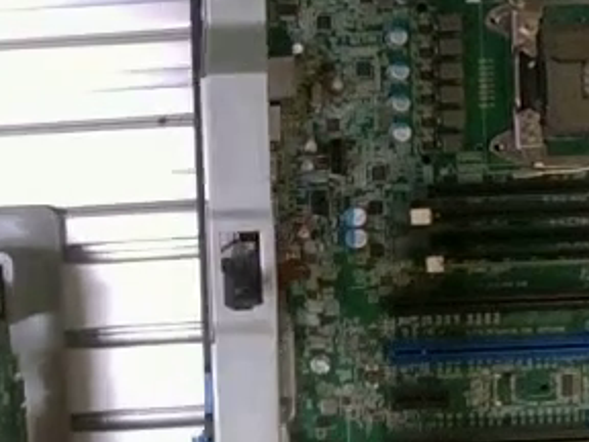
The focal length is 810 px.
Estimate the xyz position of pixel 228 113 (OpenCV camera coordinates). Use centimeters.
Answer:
(-1.7, -2.7, 20.2)

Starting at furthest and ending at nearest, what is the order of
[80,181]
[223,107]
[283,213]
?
[80,181] → [283,213] → [223,107]

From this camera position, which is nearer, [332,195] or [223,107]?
[223,107]

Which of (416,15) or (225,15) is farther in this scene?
(416,15)

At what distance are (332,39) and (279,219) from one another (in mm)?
82

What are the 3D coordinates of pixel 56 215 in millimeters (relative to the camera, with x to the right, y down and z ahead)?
(-110, -2, 370)

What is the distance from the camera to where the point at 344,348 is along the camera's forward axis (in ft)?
1.17

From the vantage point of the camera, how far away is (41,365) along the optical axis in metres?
0.37

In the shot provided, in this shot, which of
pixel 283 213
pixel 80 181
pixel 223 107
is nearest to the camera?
pixel 223 107

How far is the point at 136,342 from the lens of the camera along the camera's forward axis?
0.37m

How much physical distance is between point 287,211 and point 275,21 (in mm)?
83

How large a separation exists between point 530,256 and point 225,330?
193 mm

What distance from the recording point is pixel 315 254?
354 mm

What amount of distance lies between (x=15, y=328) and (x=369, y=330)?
16.2cm

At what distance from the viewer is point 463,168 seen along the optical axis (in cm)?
35.6

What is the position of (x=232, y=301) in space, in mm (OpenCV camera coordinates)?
(-16, 20, 203)

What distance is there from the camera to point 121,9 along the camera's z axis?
0.37 meters

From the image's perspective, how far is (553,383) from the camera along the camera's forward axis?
358 mm

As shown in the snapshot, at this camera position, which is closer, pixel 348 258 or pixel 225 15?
pixel 225 15

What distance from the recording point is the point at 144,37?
37.3cm

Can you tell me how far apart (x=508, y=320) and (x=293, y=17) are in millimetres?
163

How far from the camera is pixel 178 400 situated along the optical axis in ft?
1.23

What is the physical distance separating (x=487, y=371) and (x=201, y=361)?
13.0cm
